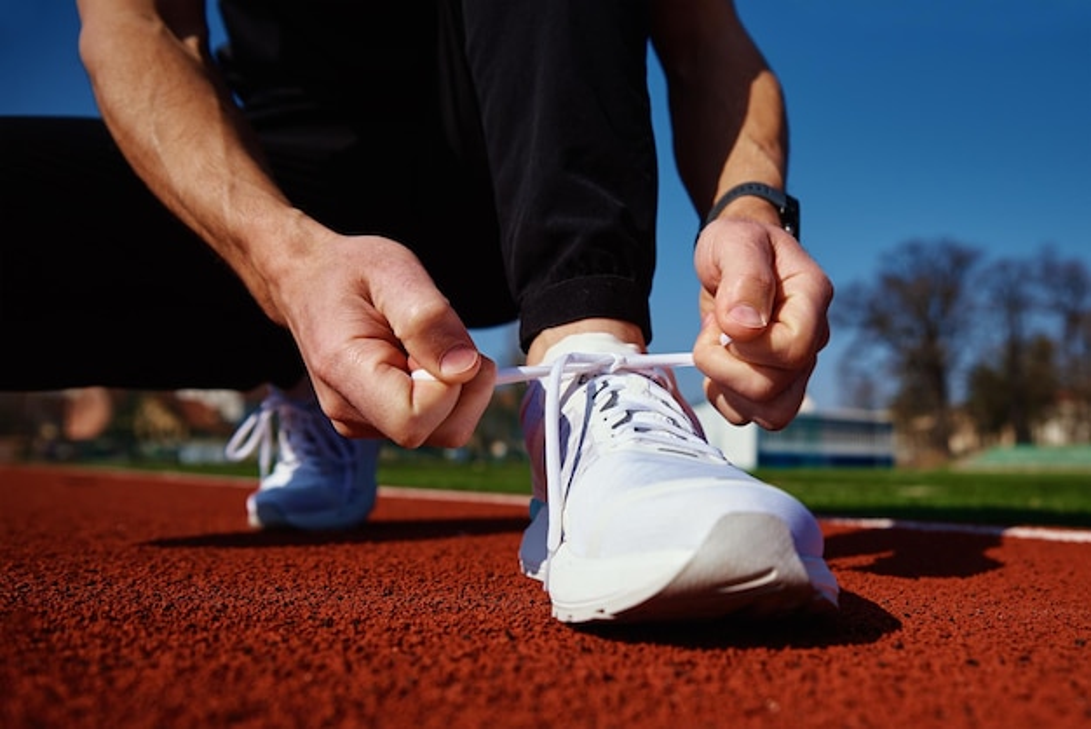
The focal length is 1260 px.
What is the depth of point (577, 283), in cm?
65.1
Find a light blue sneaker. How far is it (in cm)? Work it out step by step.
Position in the image: (305, 468)
Opposite edges: (248, 417), (365, 520)
Size in the image = √((365 − 248)² + (520 − 417)²) = 156 px
True size ≈ 13.6 cm
Depth = focal length × true size ÷ size in the image = 1260 × 13.6 ÷ 156 = 109.8 cm
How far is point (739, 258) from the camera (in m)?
0.58
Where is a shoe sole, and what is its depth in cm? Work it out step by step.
Position in the image: (697, 578)
Opposite edges: (548, 588), (826, 567)
Size in the image = √((826 − 548)² + (588 − 567)²) = 279 px
True size ≈ 11.3 cm
Depth = focal length × true size ÷ size in the image = 1260 × 11.3 ÷ 279 = 51.0 cm
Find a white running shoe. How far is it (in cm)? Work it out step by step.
Position in the image: (652, 503)
Opposite edges: (527, 395), (823, 611)
Size in the image = √((823 − 527)² + (611 − 395)²) = 366 px
True size ≈ 15.9 cm
Depth = focal length × true size ÷ size in the image = 1260 × 15.9 ÷ 366 = 54.7 cm
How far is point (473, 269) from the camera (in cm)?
104.5
